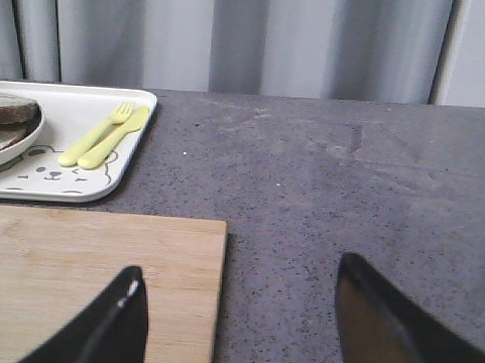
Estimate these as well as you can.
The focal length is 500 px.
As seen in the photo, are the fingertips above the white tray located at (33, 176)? no
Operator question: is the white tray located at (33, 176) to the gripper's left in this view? yes
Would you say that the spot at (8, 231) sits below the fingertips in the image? no
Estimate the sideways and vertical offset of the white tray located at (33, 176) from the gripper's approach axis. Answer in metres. 0.209 left, 0.120 down
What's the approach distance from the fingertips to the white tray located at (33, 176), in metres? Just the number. 0.365
